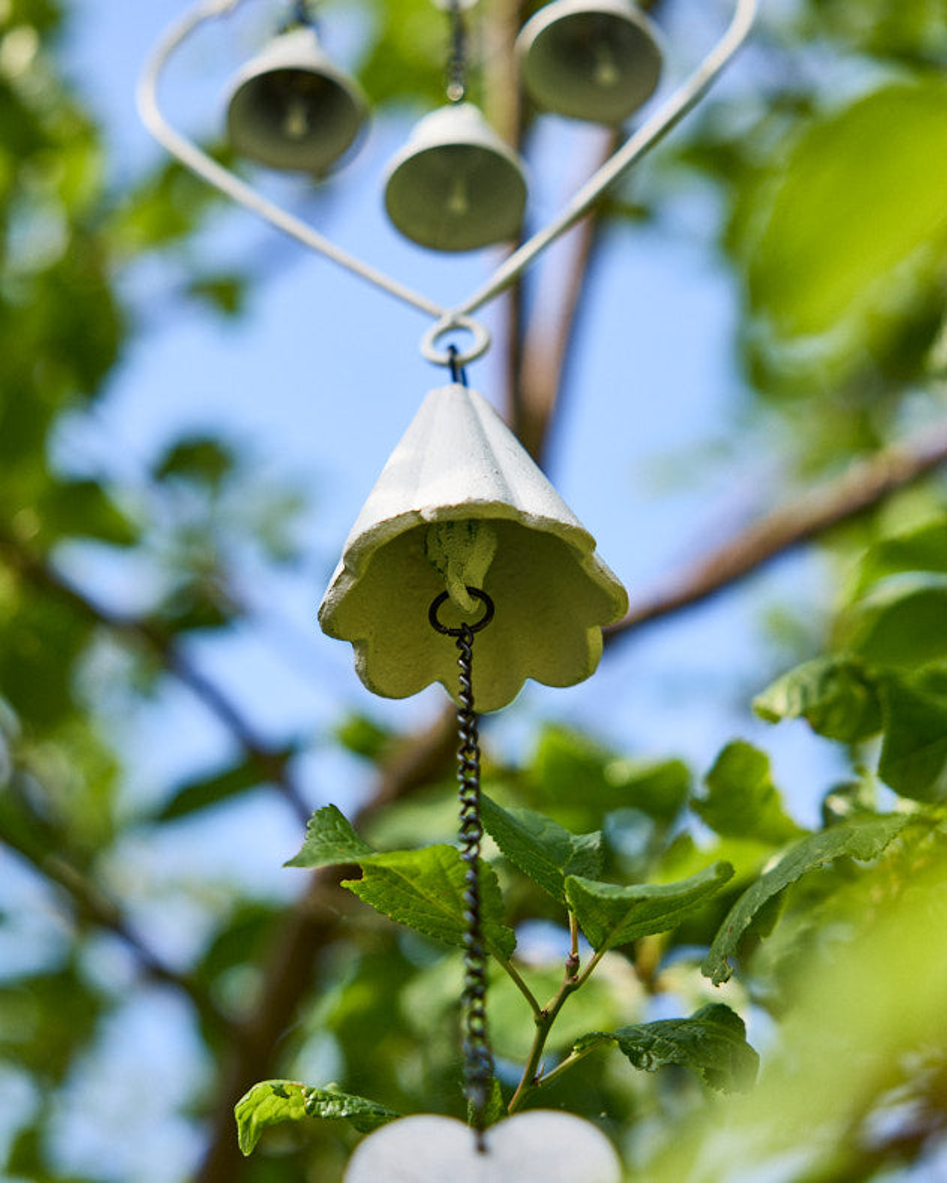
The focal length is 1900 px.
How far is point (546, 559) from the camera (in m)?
0.41
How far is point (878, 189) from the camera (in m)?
0.25
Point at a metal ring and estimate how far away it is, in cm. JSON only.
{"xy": [450, 327], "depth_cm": 46.9}
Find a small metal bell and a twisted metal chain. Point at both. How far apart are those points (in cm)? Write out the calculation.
Small metal bell: at (463, 548), depth ~ 38.0 cm
Twisted metal chain: at (469, 884), depth ~ 34.5 cm
Difference in the image plane ~ 6.2 cm
Depth difference = 38.0 - 34.5 = 3.5 cm
Straight-line distance = sqrt(difference in the image plane**2 + depth difference**2) = sqrt(6.2**2 + 3.5**2) = 7.1 cm
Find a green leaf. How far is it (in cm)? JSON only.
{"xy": [791, 870], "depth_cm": 36.4}
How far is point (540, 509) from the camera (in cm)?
37.0
